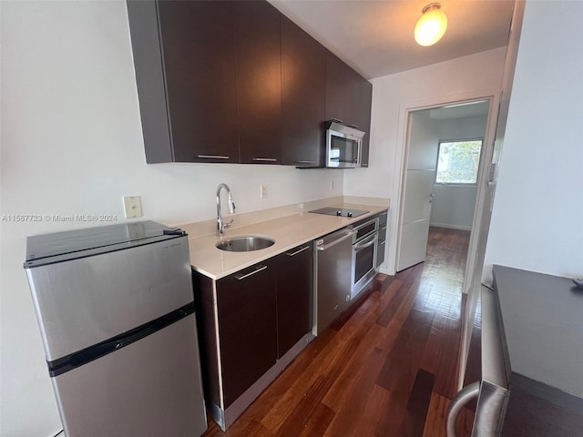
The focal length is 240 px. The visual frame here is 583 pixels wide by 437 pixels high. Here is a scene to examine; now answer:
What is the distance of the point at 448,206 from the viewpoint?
5.48 metres

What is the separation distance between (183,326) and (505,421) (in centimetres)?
111

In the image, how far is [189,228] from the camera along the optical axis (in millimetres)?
1610

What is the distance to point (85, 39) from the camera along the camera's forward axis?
3.66 ft

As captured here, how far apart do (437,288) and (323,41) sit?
2.77 m

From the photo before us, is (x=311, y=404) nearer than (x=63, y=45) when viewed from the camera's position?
No

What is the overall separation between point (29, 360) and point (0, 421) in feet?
0.79

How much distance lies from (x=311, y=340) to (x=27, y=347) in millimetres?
1608

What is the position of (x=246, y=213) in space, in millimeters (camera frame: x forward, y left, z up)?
(1981, 371, 41)

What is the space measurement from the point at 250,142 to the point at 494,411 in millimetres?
1482

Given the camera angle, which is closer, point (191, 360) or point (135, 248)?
point (135, 248)

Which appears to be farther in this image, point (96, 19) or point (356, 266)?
point (356, 266)

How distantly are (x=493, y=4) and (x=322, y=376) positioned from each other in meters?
2.66

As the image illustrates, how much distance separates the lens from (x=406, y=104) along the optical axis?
2674mm

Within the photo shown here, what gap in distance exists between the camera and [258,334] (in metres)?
1.36

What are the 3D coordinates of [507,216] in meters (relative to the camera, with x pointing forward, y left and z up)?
(0.81, -0.72, 0.01)

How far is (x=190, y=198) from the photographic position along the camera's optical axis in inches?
63.1

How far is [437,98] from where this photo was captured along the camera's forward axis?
2.50 metres

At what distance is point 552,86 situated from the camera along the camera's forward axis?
0.70m

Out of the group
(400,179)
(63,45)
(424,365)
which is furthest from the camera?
(400,179)

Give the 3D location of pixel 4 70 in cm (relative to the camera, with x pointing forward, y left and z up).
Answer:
(93, 111, 57)

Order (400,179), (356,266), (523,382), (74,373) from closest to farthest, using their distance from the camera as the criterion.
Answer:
1. (523,382)
2. (74,373)
3. (356,266)
4. (400,179)

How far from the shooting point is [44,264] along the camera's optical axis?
75cm
